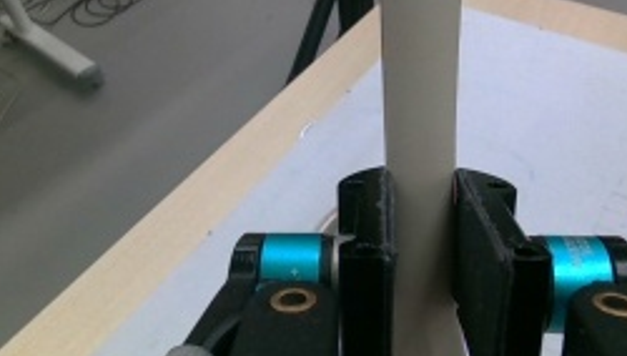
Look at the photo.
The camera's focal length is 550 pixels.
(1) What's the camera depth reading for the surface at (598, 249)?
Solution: 3.0 inches
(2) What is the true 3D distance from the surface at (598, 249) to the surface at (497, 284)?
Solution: 0.7 inches
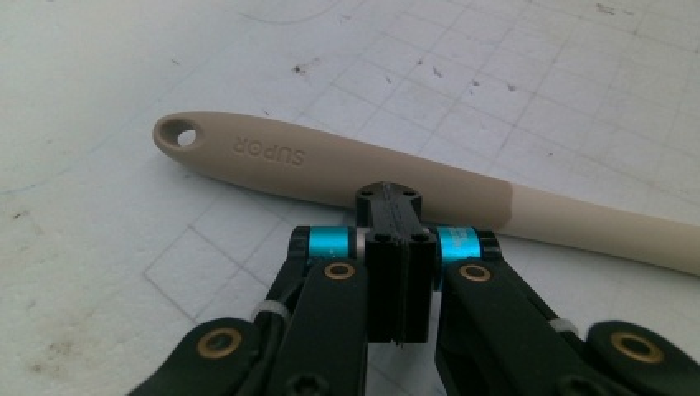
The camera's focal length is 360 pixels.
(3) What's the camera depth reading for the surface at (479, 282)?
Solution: 2.5 inches
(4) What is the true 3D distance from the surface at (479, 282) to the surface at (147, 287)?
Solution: 3.8 inches
